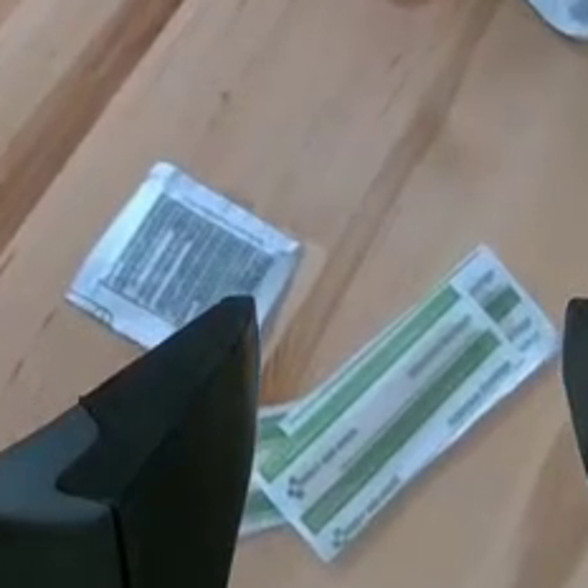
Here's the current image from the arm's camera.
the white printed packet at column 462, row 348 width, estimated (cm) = 4.1
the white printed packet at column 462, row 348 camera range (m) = 0.268
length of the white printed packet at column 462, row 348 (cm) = 10.5
